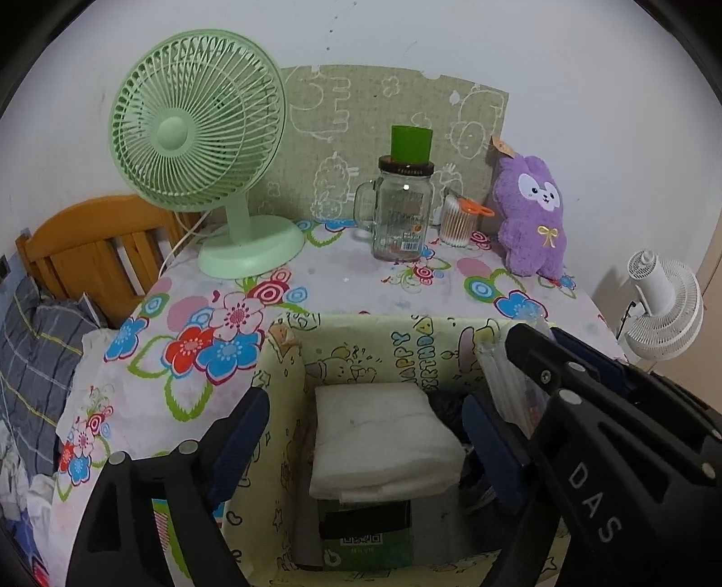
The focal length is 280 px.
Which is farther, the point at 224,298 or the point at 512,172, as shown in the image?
the point at 512,172

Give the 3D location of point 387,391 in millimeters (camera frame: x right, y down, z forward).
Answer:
(17, 63, 172)

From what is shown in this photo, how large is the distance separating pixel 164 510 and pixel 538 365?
266mm

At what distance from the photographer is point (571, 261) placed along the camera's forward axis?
54.2 cm

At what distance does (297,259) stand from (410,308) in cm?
18.1

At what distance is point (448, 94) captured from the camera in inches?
14.01

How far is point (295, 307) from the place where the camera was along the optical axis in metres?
0.312

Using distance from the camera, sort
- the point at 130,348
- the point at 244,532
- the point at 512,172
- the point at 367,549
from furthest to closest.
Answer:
the point at 512,172 > the point at 130,348 > the point at 367,549 > the point at 244,532

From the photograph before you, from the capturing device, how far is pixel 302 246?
0.420m

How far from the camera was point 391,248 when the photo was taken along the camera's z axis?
37.9 centimetres

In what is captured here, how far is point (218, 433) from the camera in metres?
0.075

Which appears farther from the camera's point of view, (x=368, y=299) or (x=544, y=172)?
(x=544, y=172)

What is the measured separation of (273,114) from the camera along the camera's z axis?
8.74 inches

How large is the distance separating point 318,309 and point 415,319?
0.557 ft

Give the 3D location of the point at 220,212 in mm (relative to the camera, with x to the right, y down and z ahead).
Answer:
(-275, -164, 483)

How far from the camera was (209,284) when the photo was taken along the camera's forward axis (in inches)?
13.50

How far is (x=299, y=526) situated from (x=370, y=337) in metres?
0.140

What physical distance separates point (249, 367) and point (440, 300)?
23.1 centimetres

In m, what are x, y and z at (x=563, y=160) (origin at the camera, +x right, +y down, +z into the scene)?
(0.400, -0.276, 0.399)

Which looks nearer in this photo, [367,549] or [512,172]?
[367,549]

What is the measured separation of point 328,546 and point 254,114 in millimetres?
337

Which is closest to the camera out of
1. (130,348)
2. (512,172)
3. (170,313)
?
(130,348)

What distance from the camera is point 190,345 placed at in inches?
10.13
